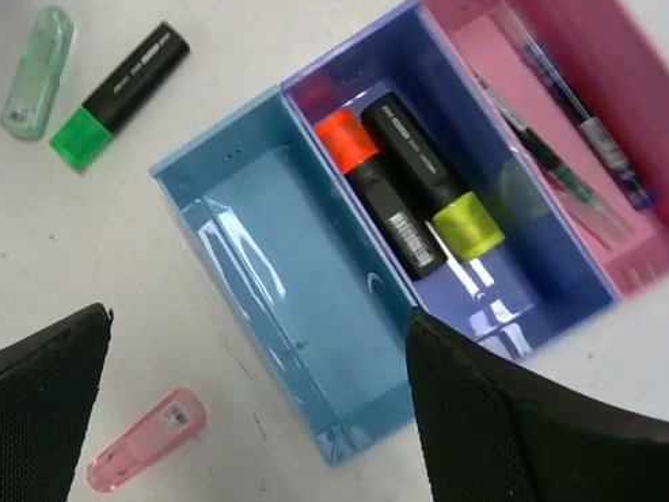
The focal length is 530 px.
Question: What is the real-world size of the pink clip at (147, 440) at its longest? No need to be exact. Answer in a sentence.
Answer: Measured end to end, the pink clip at (147, 440) is approximately 9cm.

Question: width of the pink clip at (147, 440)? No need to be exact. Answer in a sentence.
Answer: The span of the pink clip at (147, 440) from edge to edge is 3cm.

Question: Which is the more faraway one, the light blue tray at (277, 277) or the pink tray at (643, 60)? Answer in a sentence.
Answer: In terms of distance to the camera, between the light blue tray at (277, 277) and the pink tray at (643, 60) the larger belongs to the light blue tray.

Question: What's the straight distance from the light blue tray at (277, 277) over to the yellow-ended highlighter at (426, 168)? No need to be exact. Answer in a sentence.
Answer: The distance from the light blue tray at (277, 277) to the yellow-ended highlighter at (426, 168) is 11cm.

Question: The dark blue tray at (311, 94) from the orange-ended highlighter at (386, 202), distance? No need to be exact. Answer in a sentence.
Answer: The distance of the dark blue tray at (311, 94) from the orange-ended highlighter at (386, 202) is about 7cm.

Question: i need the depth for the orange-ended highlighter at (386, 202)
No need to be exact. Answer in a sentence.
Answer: From the look of it, the orange-ended highlighter at (386, 202) is 30cm from the camera.

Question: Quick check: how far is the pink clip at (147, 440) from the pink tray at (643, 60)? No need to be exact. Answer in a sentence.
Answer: The pink clip at (147, 440) and the pink tray at (643, 60) sit about 33cm from each other.

